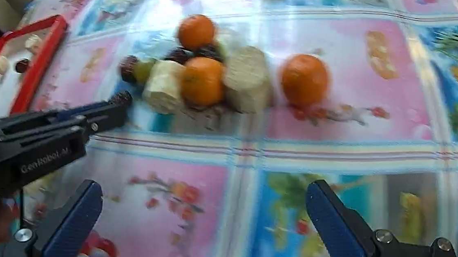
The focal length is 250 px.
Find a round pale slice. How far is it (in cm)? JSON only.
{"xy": [247, 84], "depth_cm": 16.0}
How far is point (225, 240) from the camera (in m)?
0.14
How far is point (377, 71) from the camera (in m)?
0.16
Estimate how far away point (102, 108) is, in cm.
18.9
